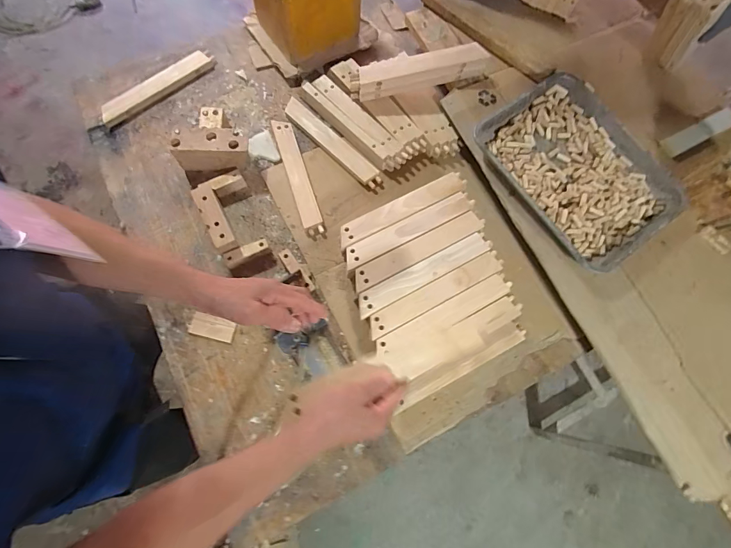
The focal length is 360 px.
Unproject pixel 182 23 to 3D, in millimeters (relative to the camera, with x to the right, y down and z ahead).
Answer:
(-818, -1117, 1623)

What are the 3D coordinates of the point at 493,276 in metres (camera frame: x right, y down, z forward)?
(0.246, 0.006, 0.699)

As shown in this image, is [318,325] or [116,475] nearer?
[116,475]

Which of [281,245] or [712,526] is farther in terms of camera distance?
[712,526]

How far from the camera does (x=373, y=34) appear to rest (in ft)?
3.052

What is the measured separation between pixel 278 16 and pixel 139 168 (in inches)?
17.59

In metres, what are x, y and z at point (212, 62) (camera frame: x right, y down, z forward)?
(-0.369, -0.510, 0.877)

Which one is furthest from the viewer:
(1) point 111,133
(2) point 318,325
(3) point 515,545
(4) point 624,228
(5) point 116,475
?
(3) point 515,545

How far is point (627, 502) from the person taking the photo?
1.307m

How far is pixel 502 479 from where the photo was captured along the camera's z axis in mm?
1299

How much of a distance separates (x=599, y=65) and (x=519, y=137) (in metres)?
0.347

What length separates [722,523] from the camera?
1.236 m

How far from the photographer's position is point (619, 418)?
54.61 inches

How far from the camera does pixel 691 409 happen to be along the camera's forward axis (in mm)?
668

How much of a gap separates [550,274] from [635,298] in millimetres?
159

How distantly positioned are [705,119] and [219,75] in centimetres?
113.1

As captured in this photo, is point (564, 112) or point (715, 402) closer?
point (715, 402)

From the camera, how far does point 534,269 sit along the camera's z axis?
80.2 cm

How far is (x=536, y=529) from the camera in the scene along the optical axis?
1.236 meters

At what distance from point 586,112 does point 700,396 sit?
60.6 cm

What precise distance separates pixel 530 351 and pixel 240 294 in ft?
1.977

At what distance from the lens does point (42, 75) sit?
1521 mm

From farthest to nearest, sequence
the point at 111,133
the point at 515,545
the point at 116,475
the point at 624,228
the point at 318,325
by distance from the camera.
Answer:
the point at 515,545 > the point at 111,133 > the point at 624,228 > the point at 318,325 > the point at 116,475
